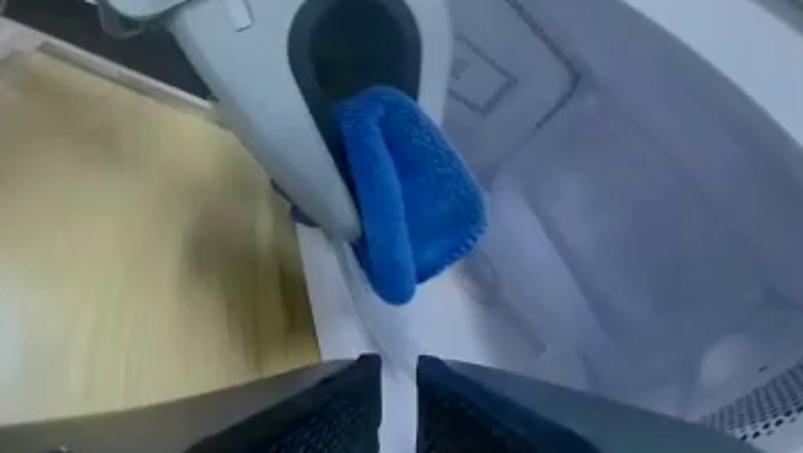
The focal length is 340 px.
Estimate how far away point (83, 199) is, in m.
0.163
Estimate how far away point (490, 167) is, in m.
0.424
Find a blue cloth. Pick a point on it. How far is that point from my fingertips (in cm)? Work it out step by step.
Where the fingertips would meet: at (375, 347), depth ≈ 10.7 cm
Blue cloth: at (419, 201), depth ≈ 13.6 cm
Forward = object depth - fingertip depth = 13.6 - 10.7 = 2.9 cm
Right of the fingertips ≈ 1.6 cm
Down from the fingertips ≈ -4.7 cm
Straight-line distance = sqrt(forward^2 + right^2 + down^2) = sqrt(2.9^2 + 1.6^2 + (-4.7)^2) = 5.7 cm
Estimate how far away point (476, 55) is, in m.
0.319
